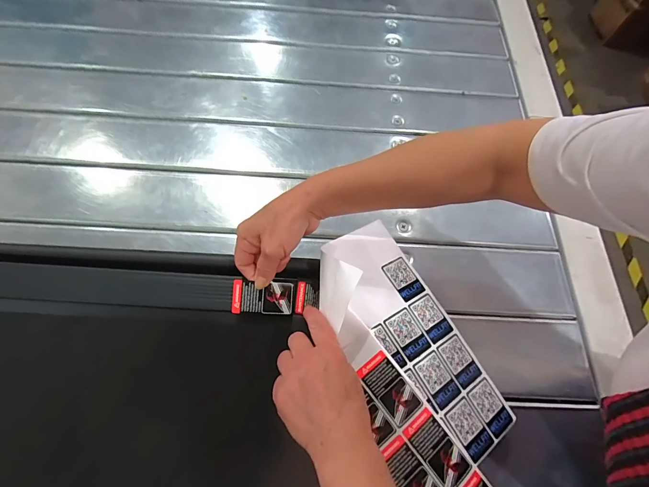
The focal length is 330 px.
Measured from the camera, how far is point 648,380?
21.3cm

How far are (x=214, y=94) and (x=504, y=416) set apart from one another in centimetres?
62.4

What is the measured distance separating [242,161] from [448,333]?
0.418m

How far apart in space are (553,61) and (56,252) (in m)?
2.412

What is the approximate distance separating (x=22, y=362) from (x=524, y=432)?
55.7cm

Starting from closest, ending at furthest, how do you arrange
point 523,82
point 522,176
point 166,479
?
point 522,176 < point 166,479 < point 523,82

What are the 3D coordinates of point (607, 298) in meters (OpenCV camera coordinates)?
(0.392, 0.077, 0.457)

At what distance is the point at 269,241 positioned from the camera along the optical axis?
0.318 m

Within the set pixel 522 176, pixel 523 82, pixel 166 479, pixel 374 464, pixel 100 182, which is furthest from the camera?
pixel 523 82

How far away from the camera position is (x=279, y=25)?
2.281ft

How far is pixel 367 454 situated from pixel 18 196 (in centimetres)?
58.6

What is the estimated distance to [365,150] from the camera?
1.857 ft

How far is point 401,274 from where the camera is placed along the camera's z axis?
15.38 inches

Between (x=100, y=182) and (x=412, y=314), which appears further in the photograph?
(x=100, y=182)

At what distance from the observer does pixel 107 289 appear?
0.372 meters

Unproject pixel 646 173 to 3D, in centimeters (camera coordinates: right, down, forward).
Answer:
(19.8, -4.3, 20.3)

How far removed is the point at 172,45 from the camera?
65.1cm

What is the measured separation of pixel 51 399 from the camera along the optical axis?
0.332m

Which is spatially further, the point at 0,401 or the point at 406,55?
the point at 406,55

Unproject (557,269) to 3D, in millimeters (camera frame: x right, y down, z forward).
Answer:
(331, 37, 470)

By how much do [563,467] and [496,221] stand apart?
31.3 cm

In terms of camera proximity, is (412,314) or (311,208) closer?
(311,208)

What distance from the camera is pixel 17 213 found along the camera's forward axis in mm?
478
